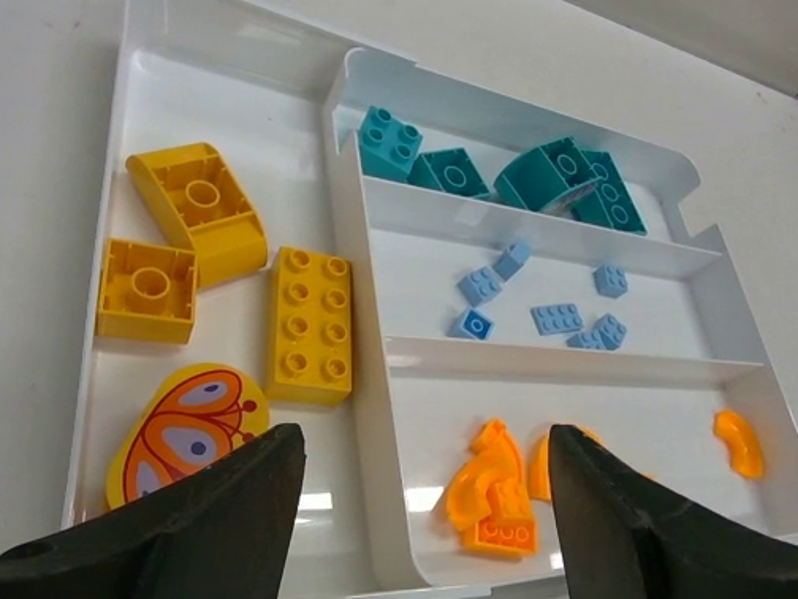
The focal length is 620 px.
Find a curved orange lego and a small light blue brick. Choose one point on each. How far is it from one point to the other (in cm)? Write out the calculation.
Curved orange lego: at (737, 433), depth ≈ 38.0 cm
Small light blue brick: at (512, 259), depth ≈ 33.2 cm
Difference in the image plane ≈ 17.3 cm
Depth difference = 38.0 - 33.2 = 4.8 cm
Straight-line distance = √(difference in the image plane² + depth difference²) = √(17.3² + 4.8²) = 18.0 cm
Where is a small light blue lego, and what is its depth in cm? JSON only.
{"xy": [561, 317], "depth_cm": 35.0}
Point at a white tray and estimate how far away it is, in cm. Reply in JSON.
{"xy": [238, 76], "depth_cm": 31.0}
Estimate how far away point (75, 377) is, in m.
0.223
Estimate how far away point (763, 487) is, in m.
0.378
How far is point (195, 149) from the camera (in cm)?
26.1
